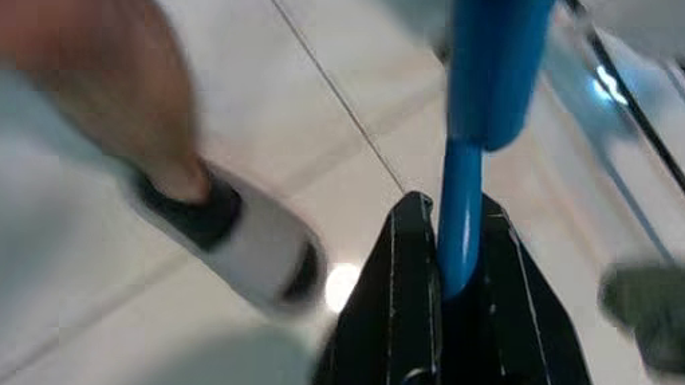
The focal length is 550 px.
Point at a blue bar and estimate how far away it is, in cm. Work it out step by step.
Location: (463, 157)
Edges: (455, 295), (464, 142)
Size in the image = √((464 − 455)² + (295 − 142)²) = 153 px
Physical size ≈ 2.4 cm
Depth = focal length × physical size / size in the image = 550 × 2.4 / 153 = 8.6 cm
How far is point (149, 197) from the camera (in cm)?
58.6
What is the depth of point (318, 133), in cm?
71.6
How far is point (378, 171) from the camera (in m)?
0.73
